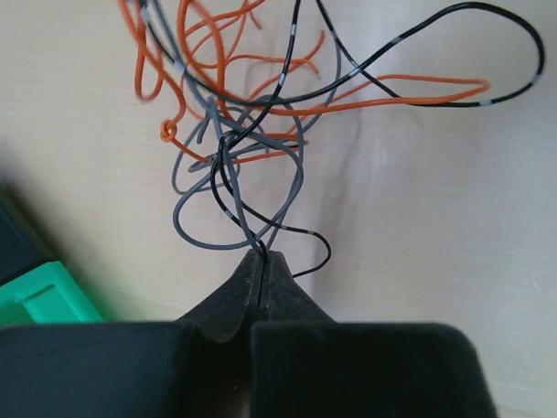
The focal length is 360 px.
the surface at (524,389) range from camera	6.4 inches
the surface at (83,11) depth	10.1 inches
more distant: the surface at (412,221) or the surface at (386,354)	The surface at (412,221)
distance camera to the surface at (283,30)	8.1 inches
viewer distance to the surface at (370,274)	7.4 inches
the surface at (378,315) distance to camera	7.3 inches
spatial distance the surface at (412,221) to the surface at (83,11)	10.4 inches
